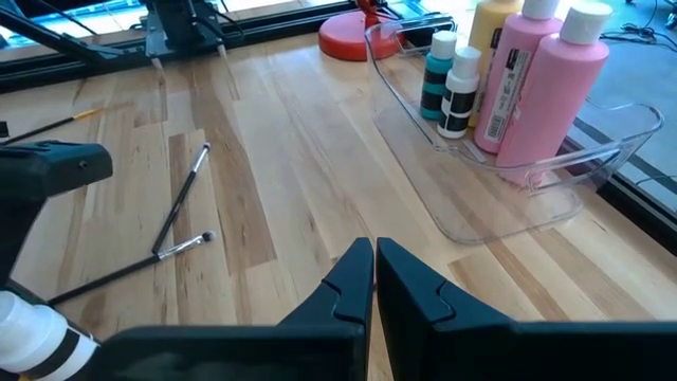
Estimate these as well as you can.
(1) Let me know the depth of the small teal bottle at pixel (x=436, y=73). [cm]
Solution: About 39.2 centimeters
(2) Which has the larger distance to the camera, the tall yellow-orange bottle at pixel (x=497, y=31) or the surface at (x=613, y=311)?
Solution: The tall yellow-orange bottle at pixel (x=497, y=31)
(3) What's the distance from my viewpoint to the small dark bottle at pixel (x=460, y=86) (cm)?
Solution: About 36.3 centimeters
(4) Give me the direct distance from the tall yellow-orange bottle at pixel (x=497, y=31) to the small teal bottle at pixel (x=436, y=73). [cm]
Solution: About 7.6 centimeters
(5) Order the surface at (x=354, y=93) and the surface at (x=304, y=59) by distance to the camera: which is closest?
Solution: The surface at (x=354, y=93)
(6) Please report the distance between the lens and the surface at (x=438, y=221). [cm]
Solution: About 32.9 centimeters
(7) What's the 3D distance the surface at (x=245, y=127) to the small dark bottle at pixel (x=460, y=86) (cm)?
Solution: About 26.8 centimeters
(8) What's the depth to the surface at (x=245, y=127) (cm)?
Solution: About 44.4 centimeters
